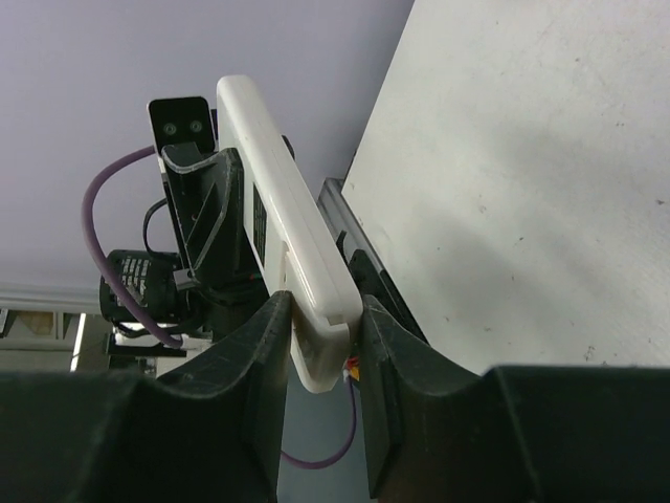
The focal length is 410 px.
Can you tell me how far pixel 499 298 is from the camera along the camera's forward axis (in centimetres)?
33.3

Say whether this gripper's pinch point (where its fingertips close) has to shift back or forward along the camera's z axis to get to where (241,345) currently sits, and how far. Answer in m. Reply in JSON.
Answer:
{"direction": "back", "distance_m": 0.056}

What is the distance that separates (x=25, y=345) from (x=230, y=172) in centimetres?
294.3

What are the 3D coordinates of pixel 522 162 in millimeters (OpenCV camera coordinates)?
(152, -69, 327)

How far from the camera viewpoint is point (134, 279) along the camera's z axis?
0.962 feet

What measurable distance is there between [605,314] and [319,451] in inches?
16.65

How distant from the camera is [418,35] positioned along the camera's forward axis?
0.499 m

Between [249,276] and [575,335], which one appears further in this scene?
[575,335]

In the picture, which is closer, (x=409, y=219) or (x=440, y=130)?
(x=440, y=130)

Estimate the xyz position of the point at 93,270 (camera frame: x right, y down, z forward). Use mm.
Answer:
(-420, 37, 719)

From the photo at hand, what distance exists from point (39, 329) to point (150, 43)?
2.670 m

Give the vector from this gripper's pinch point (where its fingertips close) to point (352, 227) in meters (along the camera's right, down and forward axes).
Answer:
(0.031, -0.051, 0.446)

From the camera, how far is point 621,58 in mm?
265

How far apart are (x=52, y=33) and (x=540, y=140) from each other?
1.842 ft

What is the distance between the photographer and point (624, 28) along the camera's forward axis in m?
0.265

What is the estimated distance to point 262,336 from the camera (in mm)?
98

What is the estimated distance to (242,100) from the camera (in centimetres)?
17.9

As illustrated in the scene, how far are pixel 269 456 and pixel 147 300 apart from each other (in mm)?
239

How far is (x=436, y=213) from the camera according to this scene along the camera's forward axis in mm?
424

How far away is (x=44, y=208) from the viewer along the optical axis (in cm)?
62.6

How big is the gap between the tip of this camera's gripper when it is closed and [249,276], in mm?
103

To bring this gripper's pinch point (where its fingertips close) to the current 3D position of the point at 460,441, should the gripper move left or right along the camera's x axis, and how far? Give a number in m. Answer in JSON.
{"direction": "right", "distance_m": 0.016}

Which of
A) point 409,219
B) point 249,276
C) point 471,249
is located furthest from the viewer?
point 409,219

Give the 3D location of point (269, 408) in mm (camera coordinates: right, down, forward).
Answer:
(-13, 33, 86)

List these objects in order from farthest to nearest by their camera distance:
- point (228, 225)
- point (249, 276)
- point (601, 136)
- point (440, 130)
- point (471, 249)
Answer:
point (440, 130) → point (471, 249) → point (601, 136) → point (249, 276) → point (228, 225)

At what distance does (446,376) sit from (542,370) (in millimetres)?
42

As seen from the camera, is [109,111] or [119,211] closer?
[109,111]
